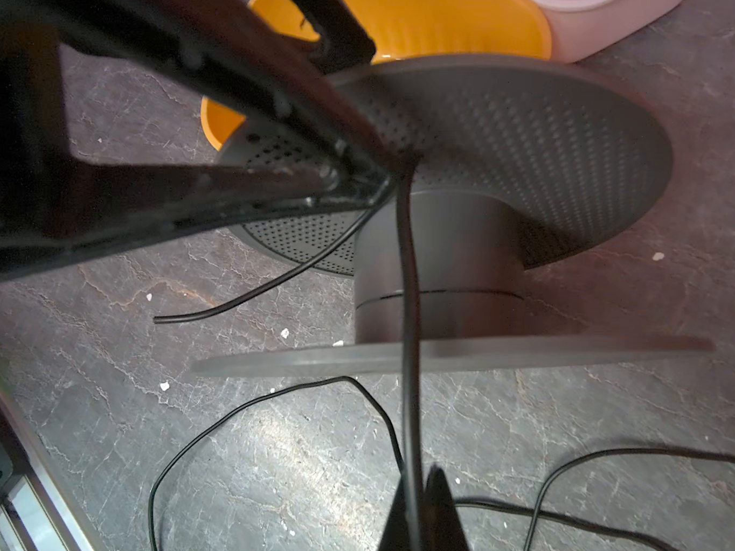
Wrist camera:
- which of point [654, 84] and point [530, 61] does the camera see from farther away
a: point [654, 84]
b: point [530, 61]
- a
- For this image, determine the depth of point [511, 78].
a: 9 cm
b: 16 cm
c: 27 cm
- a
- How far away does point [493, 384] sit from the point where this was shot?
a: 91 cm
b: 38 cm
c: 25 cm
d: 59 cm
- c
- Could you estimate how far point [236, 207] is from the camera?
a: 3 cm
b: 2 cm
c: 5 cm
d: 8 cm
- d
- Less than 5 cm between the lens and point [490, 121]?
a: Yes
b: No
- b
